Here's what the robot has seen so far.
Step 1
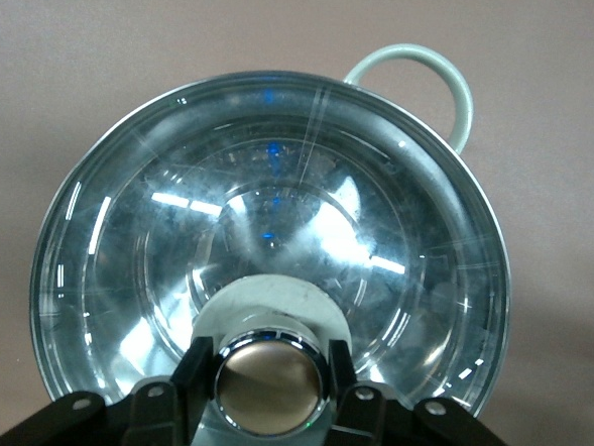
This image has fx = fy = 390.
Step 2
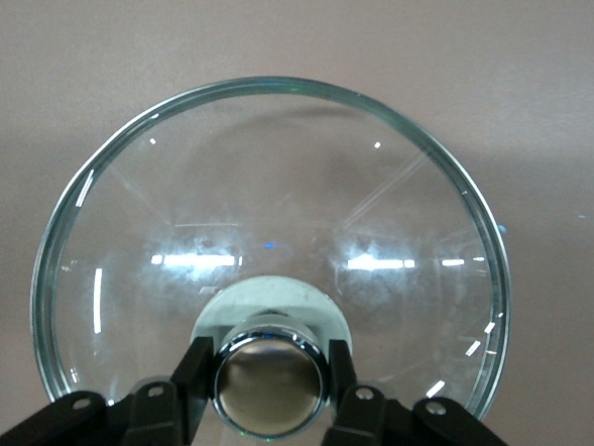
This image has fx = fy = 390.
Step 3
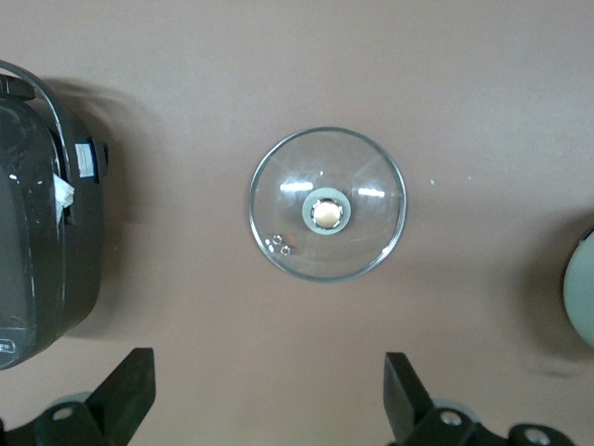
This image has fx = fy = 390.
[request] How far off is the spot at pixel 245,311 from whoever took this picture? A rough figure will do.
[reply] 0.64 m
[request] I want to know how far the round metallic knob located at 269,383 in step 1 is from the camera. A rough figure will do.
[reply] 0.14 m
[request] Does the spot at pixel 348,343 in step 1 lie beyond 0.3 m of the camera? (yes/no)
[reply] no
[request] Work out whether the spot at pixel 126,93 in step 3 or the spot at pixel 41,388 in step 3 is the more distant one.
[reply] the spot at pixel 41,388 in step 3
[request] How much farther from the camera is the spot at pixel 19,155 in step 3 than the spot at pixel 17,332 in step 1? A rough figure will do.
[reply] 0.11 m
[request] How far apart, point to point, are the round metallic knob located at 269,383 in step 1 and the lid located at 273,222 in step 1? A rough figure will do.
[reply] 0.14 m
